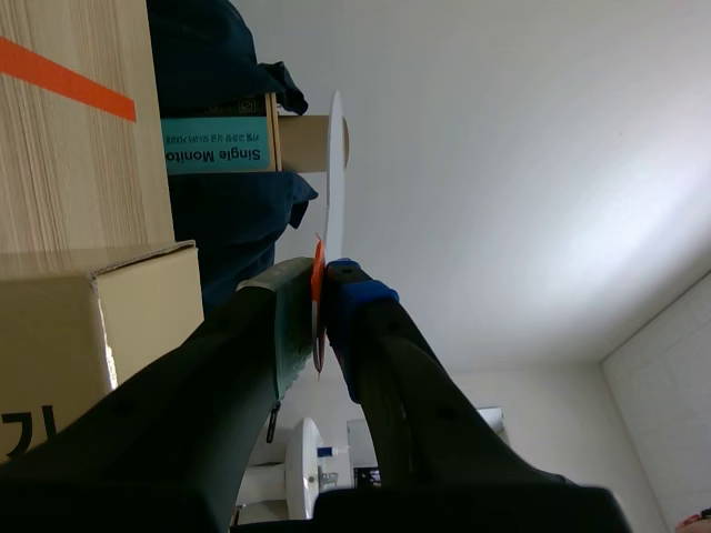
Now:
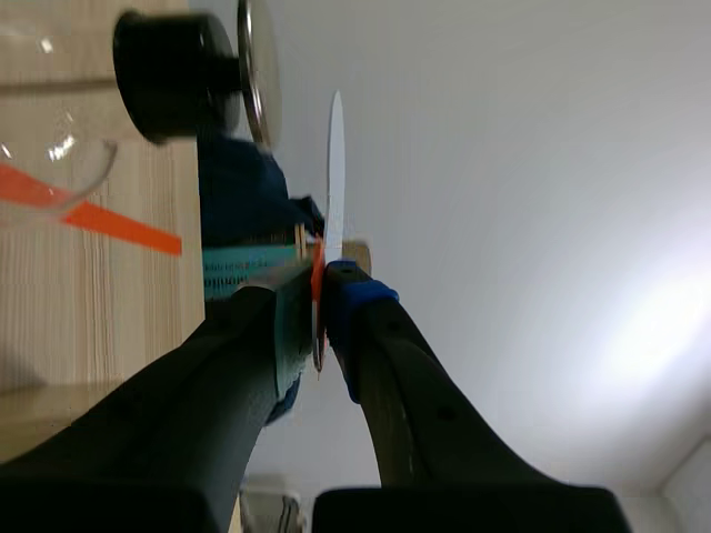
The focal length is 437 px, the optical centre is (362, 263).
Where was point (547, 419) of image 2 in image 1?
[509, 303]
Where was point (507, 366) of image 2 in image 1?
[477, 254]
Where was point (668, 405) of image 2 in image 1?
[621, 292]
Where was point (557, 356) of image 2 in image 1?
[526, 245]
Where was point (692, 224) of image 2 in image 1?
[679, 115]
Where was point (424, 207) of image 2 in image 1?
[406, 83]
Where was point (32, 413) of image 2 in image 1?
out of view
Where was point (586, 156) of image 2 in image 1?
[584, 31]
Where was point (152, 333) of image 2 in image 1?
[110, 208]
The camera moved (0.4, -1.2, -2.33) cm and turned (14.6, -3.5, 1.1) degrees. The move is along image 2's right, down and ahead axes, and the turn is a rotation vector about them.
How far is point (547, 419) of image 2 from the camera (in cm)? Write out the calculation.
In image 1: (509, 303)
Lens distortion: small
Without the rotation = (509, 303) rotated by (-14.6, 3.5, -1.1) degrees = (551, 420)
Shift in x = 551 - 547 = 4 px, too small to triangulate
Estimated depth ≈ 176.1 cm
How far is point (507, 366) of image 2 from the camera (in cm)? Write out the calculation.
In image 1: (477, 254)
Lens distortion: small
Without the rotation = (477, 254) rotated by (-14.6, 3.5, -1.1) degrees = (511, 366)
Shift in x = 511 - 507 = 4 px, too small to triangulate
Estimated depth ≈ 153.2 cm
